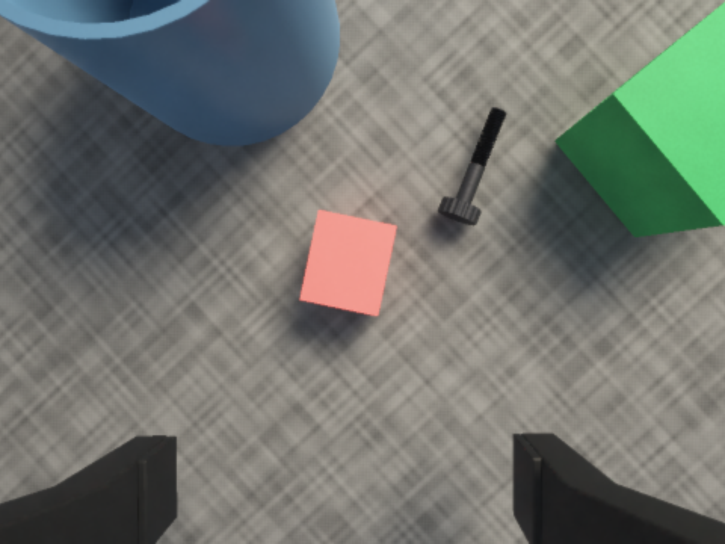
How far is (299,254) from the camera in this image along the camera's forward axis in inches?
6.84

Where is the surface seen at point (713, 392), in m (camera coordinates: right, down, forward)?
(0.126, 0.043, 0.165)

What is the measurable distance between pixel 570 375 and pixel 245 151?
144 millimetres

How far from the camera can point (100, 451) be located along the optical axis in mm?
179

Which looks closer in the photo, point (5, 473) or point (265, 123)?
point (265, 123)

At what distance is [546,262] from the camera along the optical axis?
16.8cm

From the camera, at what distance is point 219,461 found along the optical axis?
0.176 m

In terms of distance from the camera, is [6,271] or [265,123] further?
[6,271]

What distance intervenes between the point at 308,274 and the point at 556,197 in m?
0.093

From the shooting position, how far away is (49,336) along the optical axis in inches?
7.07

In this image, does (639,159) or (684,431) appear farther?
(684,431)

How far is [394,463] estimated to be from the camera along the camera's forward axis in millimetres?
172

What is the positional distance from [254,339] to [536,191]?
0.116 m

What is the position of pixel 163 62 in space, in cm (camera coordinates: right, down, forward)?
(-4.4, -4.7, 10.7)

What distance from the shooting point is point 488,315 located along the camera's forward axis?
0.170 m

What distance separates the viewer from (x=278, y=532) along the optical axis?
175 millimetres

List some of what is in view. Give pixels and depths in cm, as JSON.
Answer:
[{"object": "bolt", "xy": [473, 174], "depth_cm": 16.0}, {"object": "block", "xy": [348, 262], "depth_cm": 14.9}]

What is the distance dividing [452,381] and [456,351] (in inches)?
0.44
